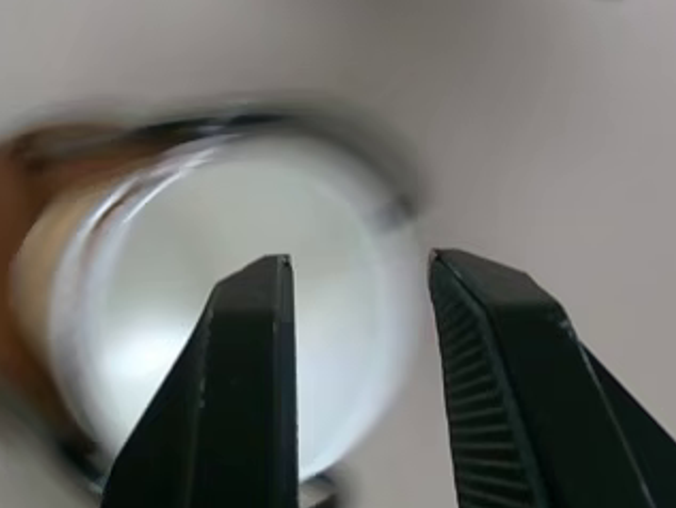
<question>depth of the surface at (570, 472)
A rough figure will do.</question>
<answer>3 in</answer>
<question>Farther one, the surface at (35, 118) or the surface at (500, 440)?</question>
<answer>The surface at (35, 118)</answer>
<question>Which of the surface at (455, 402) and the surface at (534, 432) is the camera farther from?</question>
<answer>The surface at (455, 402)</answer>
